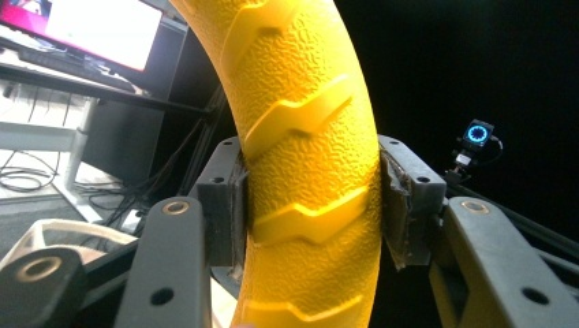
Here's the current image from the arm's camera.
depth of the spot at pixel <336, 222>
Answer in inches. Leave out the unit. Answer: 3.3
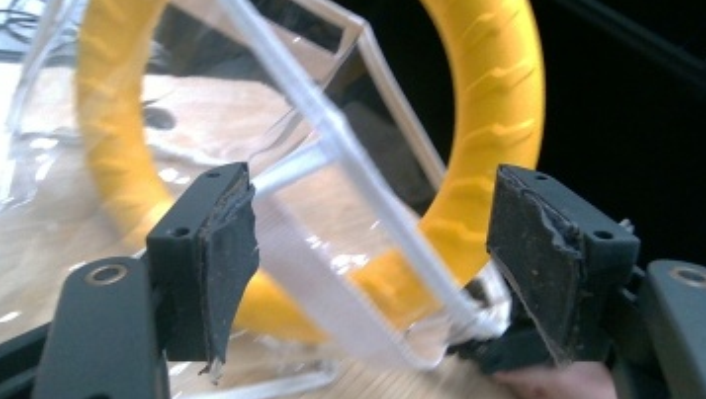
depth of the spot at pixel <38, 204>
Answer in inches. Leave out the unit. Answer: 11.2
